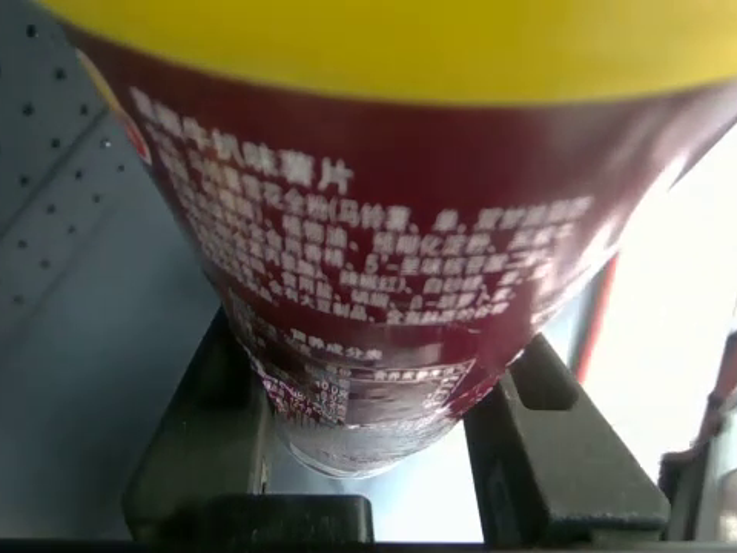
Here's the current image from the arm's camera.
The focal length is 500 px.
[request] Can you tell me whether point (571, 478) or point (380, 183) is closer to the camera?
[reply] point (380, 183)
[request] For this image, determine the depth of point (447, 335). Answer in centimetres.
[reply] 5.7 cm
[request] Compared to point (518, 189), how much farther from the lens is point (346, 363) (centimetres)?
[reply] 2.2 cm
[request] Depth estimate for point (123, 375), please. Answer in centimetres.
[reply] 25.7 cm
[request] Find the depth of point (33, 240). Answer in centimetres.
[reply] 25.3 cm
